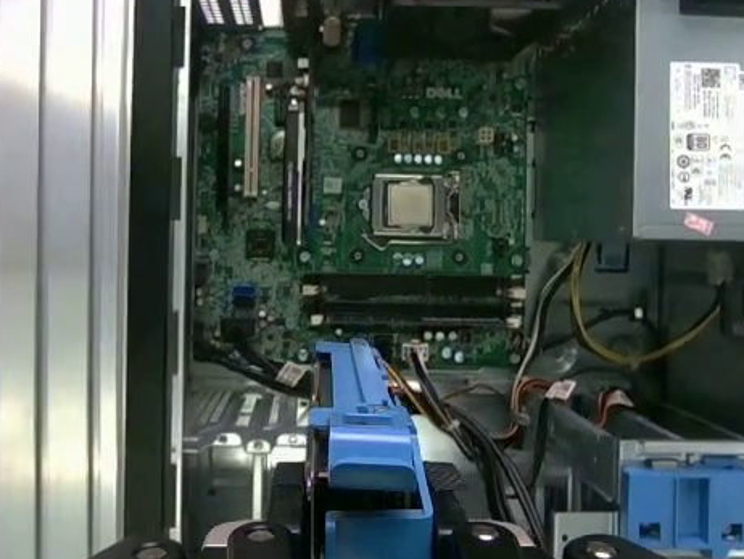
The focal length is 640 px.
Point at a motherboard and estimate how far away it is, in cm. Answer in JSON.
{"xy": [361, 189], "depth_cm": 47.8}
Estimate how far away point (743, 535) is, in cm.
32.0
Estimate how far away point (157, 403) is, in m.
0.313
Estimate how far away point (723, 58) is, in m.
0.338
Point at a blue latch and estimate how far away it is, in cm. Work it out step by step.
Location: (715, 508)
Endpoints: (703, 461), (703, 553)
Apparent span = 553 − 461 = 92 px
Physical span ≈ 4.5 cm
Depth = focal length × physical span / apparent span = 640 × 4.5 / 92 = 31.3 cm
